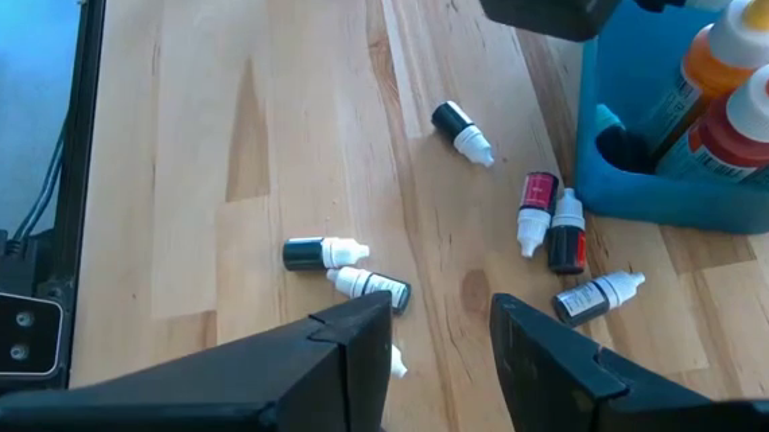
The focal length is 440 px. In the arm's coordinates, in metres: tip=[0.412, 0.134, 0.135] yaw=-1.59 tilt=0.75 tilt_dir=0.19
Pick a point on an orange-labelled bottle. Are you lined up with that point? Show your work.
Orange-labelled bottle: pixel (737, 45)
Going straight down, the gripper lands at: (473, 361)
Offset right in the picture ≈ 0.117 m
Offset up in the picture ≈ 0.115 m
Picture right, in the arm's axes = (cos(yaw), sin(yaw)) = (cos(-1.59), sin(-1.59)) = (-0.019, -1.000)
Picture up, in the arm's axes = (-sin(yaw), cos(yaw)) = (1.000, -0.019)
Move = offset right * picture right + offset up * picture up = 0.117 * (-0.019, -1.000) + 0.115 * (1.000, -0.019) = (0.113, -0.119) m
Target = tip + move = (0.412, 0.134) + (0.113, -0.119) = (0.525, 0.015) m
Distance to move = sqrt(0.113^2 + (-0.119)^2) = 0.164 m
Lined up (within 0.02 m)? 0.164 >= 0.02, so no
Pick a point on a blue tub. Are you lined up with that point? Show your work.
Blue tub: pixel (626, 74)
Going straight down, the gripper lands at: (473, 361)
Offset right in the picture ≈ 0.108 m
Offset up in the picture ≈ 0.178 m
Picture right, in the arm's axes = (cos(yaw), sin(yaw)) = (cos(-1.59), sin(-1.59)) = (-0.019, -1.000)
Picture up, in the arm's axes = (-sin(yaw), cos(yaw)) = (1.000, -0.019)
Move = offset right * picture right + offset up * picture up = 0.108 * (-0.019, -1.000) + 0.178 * (1.000, -0.019) = (0.176, -0.111) m
Target = tip + move = (0.412, 0.134) + (0.176, -0.111) = (0.588, 0.023) m
Distance to move = sqrt(0.176^2 + (-0.111)^2) = 0.208 m
Lined up (within 0.02 m)? 0.208 >= 0.02, so no
